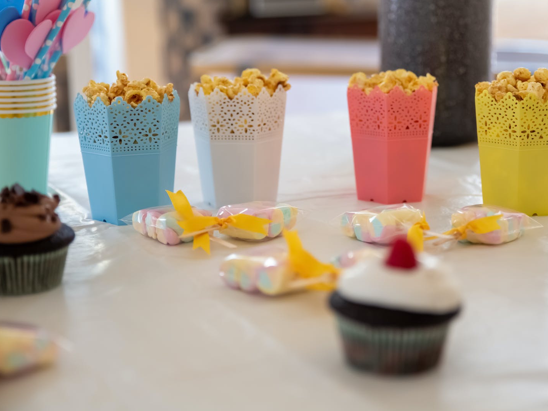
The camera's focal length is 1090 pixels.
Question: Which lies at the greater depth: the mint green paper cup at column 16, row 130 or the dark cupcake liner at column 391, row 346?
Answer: The mint green paper cup

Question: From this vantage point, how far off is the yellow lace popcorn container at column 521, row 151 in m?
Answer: Approximately 0.951 meters

